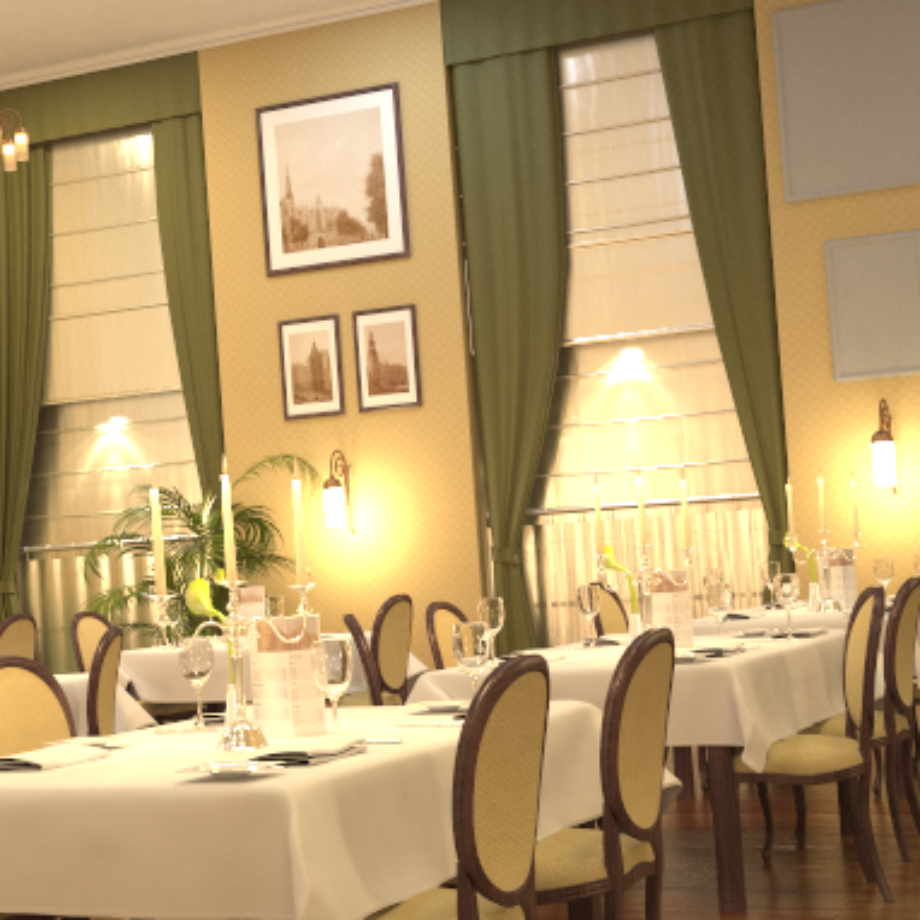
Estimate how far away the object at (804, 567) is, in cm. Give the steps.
Edge pixels: (798, 535), (811, 608)
Physical span ≈ 34.0 cm
Span in the image = sqrt((811 - 798)^2 + (608 - 535)^2) = 74 px
Focal length ≈ 2140 px
Distance from the camera = focal length * physical span / span in the image = 2140 * 34.0 / 74 = 983.2 cm
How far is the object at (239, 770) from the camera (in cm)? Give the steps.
Edge pixels: (180, 772), (284, 769)
Physical span ≈ 19.8 cm
Span in the image = sqrt((284 - 180)^2 + (772 - 769)^2) = 104 px
Distance from the camera = focal length * physical span / span in the image = 2140 * 19.8 / 104 = 407.4 cm
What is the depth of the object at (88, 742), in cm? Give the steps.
Edge pixels: (37, 749), (124, 750)
Physical span ≈ 20.0 cm
Span in the image = sqrt((124 - 37)^2 + (750 - 749)^2) = 87 px
Distance from the camera = focal length * physical span / span in the image = 2140 * 20.0 / 87 = 492.0 cm
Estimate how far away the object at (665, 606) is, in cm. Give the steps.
Edge pixels: (675, 568), (682, 655)
Physical span ≈ 30.3 cm
Span in the image = sqrt((682 - 675)^2 + (655 - 568)^2) = 87 px
Distance from the camera = focal length * physical span / span in the image = 2140 * 30.3 / 87 = 745.3 cm
